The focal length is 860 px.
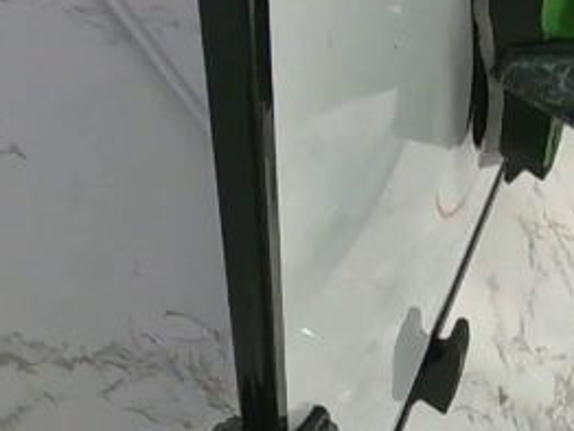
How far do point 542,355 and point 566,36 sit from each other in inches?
8.04

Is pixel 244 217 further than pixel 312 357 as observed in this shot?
No

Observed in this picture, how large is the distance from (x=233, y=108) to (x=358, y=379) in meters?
0.096

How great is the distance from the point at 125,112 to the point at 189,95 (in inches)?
1.03

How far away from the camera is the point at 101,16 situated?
24.5cm

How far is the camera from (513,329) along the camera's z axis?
14.33 inches

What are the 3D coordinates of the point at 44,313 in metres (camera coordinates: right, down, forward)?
(-0.057, 0.023, 0.202)

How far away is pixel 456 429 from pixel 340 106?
20.9cm

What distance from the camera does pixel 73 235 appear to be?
0.706 feet

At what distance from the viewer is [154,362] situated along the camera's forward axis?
0.220 m

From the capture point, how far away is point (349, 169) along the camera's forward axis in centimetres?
14.5

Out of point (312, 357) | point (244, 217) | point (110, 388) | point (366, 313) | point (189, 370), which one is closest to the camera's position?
point (244, 217)

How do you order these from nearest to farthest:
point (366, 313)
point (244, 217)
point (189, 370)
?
point (244, 217), point (366, 313), point (189, 370)

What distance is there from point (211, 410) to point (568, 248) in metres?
0.257

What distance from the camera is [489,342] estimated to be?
34.5 cm

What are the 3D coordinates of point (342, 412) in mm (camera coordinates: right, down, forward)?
(11, 40, 173)

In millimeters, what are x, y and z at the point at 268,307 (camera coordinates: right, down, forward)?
(-3, 13, 115)

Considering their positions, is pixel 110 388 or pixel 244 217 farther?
pixel 110 388

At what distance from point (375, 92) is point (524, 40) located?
2.77 inches

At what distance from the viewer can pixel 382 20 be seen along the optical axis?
0.146 m

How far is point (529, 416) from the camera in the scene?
35.3cm

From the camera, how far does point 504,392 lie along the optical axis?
34.3 centimetres

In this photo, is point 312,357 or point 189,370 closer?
point 312,357
